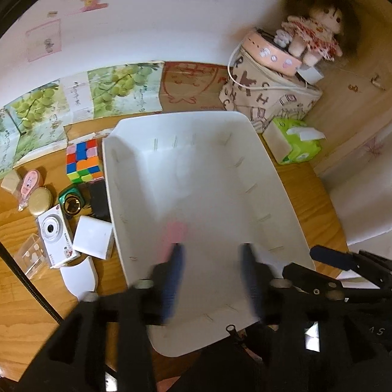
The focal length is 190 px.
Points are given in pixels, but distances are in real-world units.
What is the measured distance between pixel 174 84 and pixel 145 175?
0.24m

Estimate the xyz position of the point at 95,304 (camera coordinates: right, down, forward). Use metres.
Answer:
(-0.046, 0.047, 0.063)

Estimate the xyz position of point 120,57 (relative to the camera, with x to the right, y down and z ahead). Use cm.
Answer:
(-15.1, -26.6, 26.1)

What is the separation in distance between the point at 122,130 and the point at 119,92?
16.4cm

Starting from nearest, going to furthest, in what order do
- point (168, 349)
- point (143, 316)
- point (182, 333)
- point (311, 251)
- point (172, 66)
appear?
point (143, 316) → point (168, 349) → point (311, 251) → point (182, 333) → point (172, 66)

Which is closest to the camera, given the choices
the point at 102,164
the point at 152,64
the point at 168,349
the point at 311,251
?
the point at 168,349

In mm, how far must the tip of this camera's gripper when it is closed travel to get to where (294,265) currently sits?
75

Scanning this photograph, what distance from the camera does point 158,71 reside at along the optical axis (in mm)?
324

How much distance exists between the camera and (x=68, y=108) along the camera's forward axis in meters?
0.31

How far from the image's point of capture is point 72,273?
0.20 metres

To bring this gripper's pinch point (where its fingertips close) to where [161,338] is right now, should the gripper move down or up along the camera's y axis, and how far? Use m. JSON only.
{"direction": "down", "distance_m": 0.134}

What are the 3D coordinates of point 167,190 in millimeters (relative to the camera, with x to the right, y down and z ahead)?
(-48, -10, 313)

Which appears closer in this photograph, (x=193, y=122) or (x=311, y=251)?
(x=311, y=251)

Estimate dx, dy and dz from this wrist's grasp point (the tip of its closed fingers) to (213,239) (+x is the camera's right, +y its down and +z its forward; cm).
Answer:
(1.8, 3.4, 16.8)

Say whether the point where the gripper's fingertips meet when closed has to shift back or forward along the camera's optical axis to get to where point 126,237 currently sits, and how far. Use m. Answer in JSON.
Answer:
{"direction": "forward", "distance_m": 0.110}

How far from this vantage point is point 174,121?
283mm

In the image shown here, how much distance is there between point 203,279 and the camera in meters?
0.27

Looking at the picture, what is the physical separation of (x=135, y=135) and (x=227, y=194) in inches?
7.57

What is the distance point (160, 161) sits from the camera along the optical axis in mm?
331

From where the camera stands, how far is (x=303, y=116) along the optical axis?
39.2 centimetres

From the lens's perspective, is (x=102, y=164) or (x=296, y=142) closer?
(x=102, y=164)

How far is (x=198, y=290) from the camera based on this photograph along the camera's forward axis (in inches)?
10.20

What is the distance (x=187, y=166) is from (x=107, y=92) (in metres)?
0.25

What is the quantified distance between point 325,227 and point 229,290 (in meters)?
0.29

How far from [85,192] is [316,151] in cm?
51.9

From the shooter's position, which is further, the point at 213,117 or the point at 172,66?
the point at 172,66

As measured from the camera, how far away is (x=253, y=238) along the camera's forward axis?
313mm
